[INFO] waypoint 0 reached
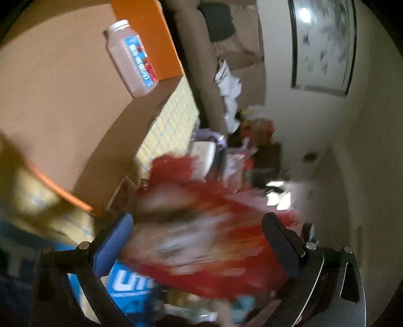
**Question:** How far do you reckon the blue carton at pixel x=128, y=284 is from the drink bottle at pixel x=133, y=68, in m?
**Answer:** 0.36

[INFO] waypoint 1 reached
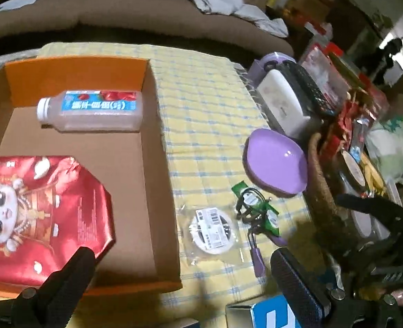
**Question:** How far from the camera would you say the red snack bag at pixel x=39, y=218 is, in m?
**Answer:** 0.18

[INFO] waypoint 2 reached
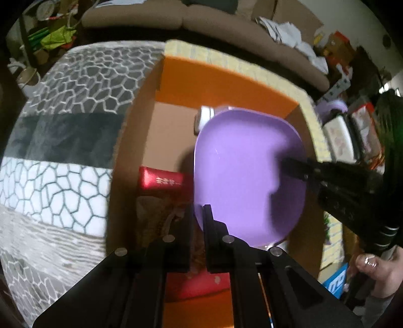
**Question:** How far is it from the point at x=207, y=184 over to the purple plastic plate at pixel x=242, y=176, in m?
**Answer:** 0.04

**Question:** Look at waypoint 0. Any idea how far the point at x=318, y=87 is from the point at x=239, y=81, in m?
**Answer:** 1.27

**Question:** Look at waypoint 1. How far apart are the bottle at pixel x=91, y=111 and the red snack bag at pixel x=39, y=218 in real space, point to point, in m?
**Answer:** 0.16

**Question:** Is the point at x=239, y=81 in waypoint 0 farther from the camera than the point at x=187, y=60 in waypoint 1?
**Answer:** yes

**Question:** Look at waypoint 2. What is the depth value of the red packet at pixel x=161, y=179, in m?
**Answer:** 0.16

